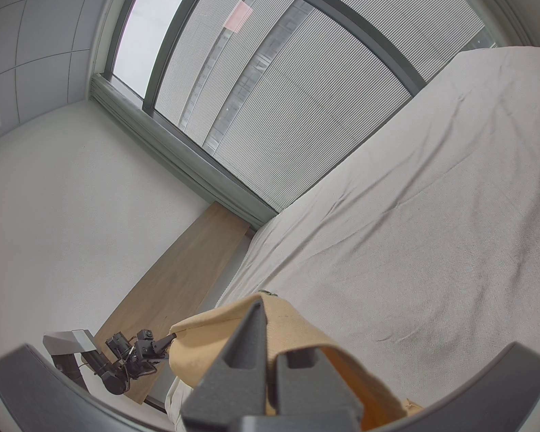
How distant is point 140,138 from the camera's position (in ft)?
4.287

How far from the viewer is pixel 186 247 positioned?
1.166 meters

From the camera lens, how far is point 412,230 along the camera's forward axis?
0.316 meters

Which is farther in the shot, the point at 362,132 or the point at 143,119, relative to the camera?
the point at 143,119

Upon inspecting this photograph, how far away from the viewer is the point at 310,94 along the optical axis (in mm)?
975

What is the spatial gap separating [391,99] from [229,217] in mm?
1498

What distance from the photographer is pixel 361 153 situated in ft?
2.708

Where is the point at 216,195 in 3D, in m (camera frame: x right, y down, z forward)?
(-0.456, -0.171, 1.464)

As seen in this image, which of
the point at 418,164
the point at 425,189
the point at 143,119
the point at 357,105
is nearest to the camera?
the point at 425,189

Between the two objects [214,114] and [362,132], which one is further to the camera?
[214,114]

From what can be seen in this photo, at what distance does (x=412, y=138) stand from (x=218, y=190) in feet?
4.317

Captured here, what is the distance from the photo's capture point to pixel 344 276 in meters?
0.411

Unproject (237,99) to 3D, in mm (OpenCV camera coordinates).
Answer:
(-240, -849, 1126)

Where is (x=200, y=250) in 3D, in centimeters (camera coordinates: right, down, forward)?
(-49.7, 25.3, 120.8)

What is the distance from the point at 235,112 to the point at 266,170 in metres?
0.514

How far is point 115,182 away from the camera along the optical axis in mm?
1106

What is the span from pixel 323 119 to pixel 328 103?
0.112m

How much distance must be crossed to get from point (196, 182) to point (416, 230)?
1495mm

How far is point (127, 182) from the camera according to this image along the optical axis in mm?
1171

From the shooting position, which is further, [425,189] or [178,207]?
[178,207]

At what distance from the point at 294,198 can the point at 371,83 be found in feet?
3.271

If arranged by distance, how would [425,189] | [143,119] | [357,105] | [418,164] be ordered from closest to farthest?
[425,189] < [418,164] < [357,105] < [143,119]

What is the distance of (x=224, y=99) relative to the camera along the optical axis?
1153mm
